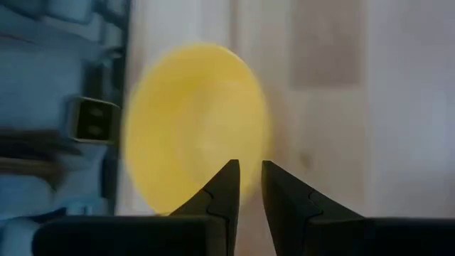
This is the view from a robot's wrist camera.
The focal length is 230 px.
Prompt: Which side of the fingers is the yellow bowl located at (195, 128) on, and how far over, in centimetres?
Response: 4.0 cm left

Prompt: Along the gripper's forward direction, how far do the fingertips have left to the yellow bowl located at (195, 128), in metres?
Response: 0.087 m

